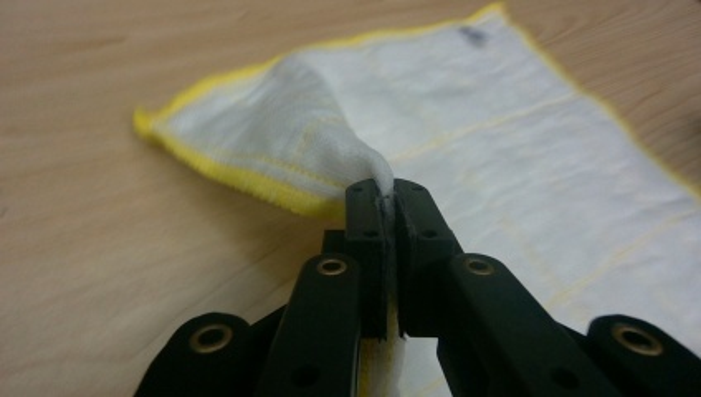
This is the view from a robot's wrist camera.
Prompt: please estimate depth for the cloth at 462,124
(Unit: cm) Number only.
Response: 20.5

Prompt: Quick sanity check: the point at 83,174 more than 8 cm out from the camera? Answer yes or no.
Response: yes

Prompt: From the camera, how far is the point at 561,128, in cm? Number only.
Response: 22.1

